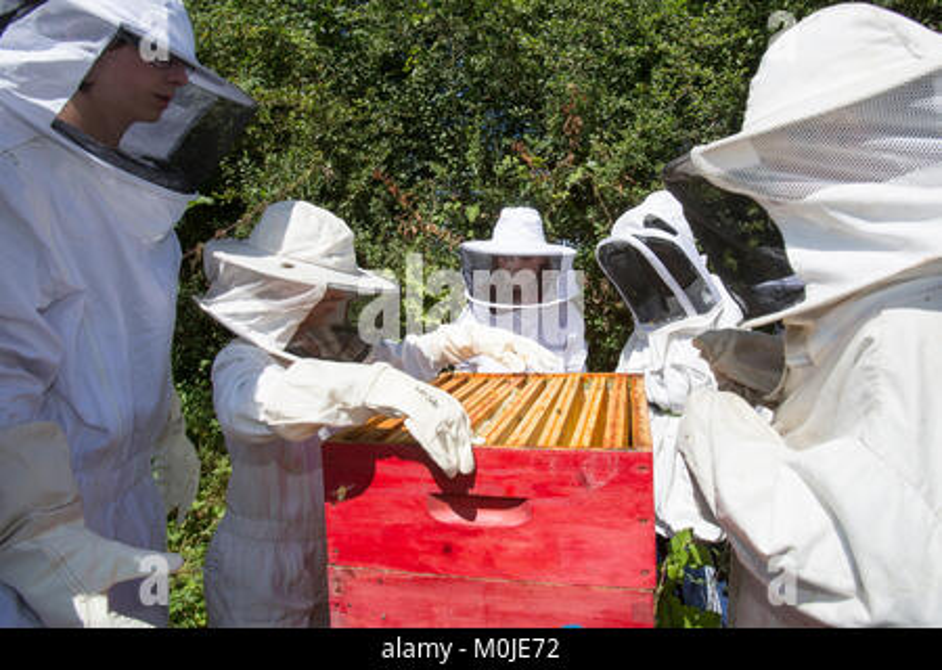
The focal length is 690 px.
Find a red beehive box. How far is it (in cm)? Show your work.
Location: (501, 514)
Edge pixels: (329, 551), (647, 476)
Size in pixels = sqrt((647 - 329)^2 + (551 - 476)^2) = 327 px
True size ≈ 37.5 cm
Depth = focal length * true size / size in pixels = 690 * 37.5 / 327 = 79.1 cm
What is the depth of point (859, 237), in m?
0.676
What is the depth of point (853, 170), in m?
0.680
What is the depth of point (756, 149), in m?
0.720
